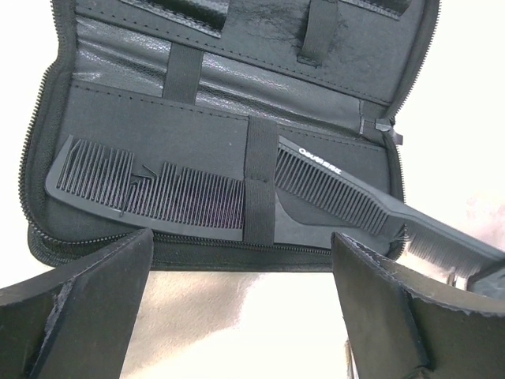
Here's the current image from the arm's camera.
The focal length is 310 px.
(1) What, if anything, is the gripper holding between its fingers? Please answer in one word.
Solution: Nothing
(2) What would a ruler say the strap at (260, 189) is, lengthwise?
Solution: I'd guess 7.5 centimeters.
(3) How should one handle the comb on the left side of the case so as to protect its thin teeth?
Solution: Grip it gently by its spine.
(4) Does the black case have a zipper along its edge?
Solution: Yes, it does.
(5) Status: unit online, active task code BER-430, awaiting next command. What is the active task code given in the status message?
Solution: The active task code is BER-430.
